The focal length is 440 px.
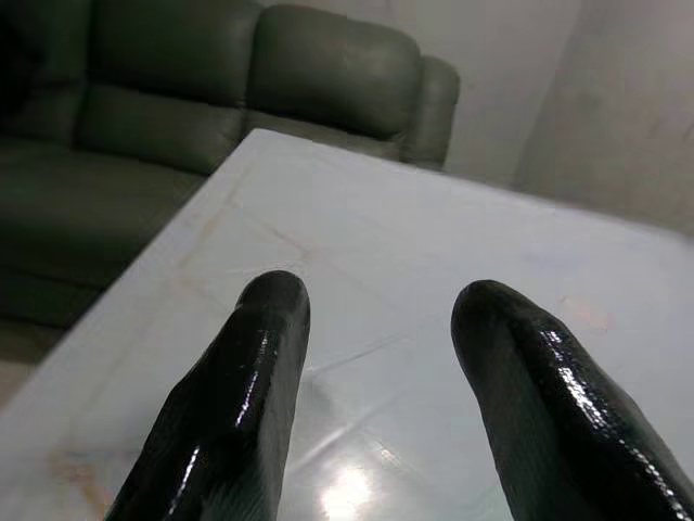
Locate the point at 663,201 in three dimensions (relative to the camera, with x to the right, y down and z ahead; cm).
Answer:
(64.4, -12.2, 90.7)

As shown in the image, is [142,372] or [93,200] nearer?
[142,372]

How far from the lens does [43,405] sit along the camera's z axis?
0.609 feet

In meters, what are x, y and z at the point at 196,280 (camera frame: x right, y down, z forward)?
(-0.106, 0.014, 0.293)

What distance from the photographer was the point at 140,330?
23.9 cm

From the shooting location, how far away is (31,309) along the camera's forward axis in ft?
3.045

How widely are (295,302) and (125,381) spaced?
0.546ft

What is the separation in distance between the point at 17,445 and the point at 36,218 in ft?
2.752

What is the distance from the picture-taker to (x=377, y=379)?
0.252m

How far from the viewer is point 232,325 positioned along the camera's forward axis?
0.233ft

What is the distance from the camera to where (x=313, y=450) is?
0.200m

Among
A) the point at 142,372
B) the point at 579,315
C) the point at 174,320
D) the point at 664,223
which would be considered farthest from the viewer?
the point at 664,223

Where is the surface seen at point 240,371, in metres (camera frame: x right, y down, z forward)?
(-0.016, 0.016, 0.062)

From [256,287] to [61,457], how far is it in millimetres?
145

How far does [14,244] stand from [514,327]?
3.390ft

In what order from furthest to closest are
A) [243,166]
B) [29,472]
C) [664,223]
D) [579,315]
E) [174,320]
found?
[664,223]
[243,166]
[579,315]
[174,320]
[29,472]

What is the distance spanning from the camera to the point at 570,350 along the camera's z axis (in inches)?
2.68

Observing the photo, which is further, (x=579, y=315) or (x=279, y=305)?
(x=579, y=315)

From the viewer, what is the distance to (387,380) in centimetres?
25.4

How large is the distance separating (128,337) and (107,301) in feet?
0.115

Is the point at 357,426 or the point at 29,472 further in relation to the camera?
the point at 357,426

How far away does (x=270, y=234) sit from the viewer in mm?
379
